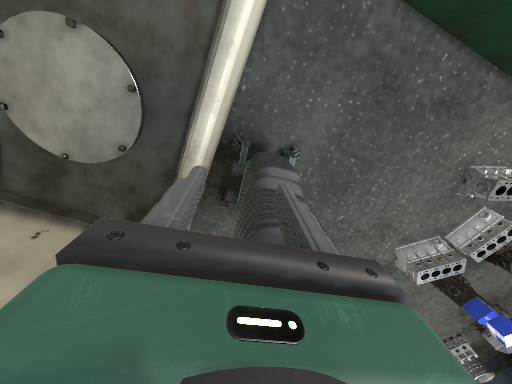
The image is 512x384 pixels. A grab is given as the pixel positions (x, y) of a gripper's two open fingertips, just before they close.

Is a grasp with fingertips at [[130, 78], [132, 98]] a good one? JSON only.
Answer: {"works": true}

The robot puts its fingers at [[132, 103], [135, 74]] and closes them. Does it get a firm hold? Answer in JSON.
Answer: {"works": true}

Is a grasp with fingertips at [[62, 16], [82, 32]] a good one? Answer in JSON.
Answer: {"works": true}

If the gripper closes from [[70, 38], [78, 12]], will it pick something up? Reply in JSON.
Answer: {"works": true}

